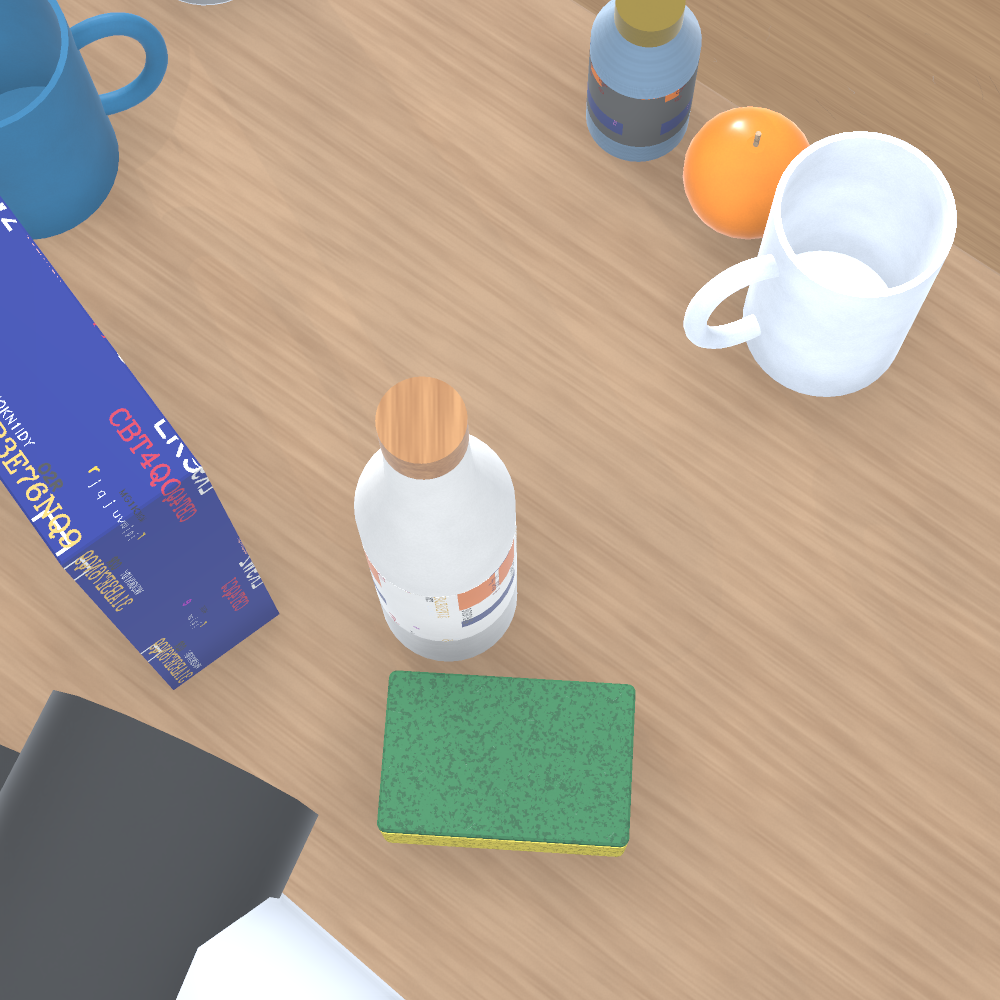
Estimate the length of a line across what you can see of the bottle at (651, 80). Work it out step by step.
Physical span ≈ 4.8 cm
Endpoints: (588, 76), (694, 83)
Span in pixels = sqrt((694 - 588)^2 + (83 - 76)^2) = 106 px
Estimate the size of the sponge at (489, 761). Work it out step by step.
Physical span ≈ 10.1 cm
Endpoints: (383, 755), (631, 771)
Span in pixels = sqrt((631 - 383)^2 + (771 - 755)^2) = 249 px
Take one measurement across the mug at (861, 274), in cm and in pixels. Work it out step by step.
Physical span ≈ 7.3 cm
Endpoints: (766, 225), (921, 305)
Span in pixels = sqrt((921 - 766)^2 + (305 - 225)^2) = 174 px
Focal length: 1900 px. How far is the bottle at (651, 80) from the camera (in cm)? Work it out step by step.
Distance = focal length * physical span / span in pixels = 1900 * 4.8 / 106 = 86.0 cm
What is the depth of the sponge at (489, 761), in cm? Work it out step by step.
Distance = focal length * physical span / span in pixels = 1900 * 10.1 / 249 = 77.1 cm
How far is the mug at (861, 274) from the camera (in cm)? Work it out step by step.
Distance = focal length * physical span / span in pixels = 1900 * 7.3 / 174 = 79.7 cm
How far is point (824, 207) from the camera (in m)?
0.83
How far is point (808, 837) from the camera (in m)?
0.80
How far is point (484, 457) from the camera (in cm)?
68.3
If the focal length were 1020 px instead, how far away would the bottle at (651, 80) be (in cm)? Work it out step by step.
Distance = focal length * physical span / span in pixels = 1020 * 4.8 / 106 = 46.2 cm
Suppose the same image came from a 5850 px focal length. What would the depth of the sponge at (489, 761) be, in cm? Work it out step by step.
Distance = focal length * physical span / span in pixels = 5850 * 10.1 / 249 = 237.3 cm
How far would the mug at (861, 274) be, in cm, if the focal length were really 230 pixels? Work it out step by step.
Distance = focal length * physical span / span in pixels = 230 * 7.3 / 174 = 9.6 cm
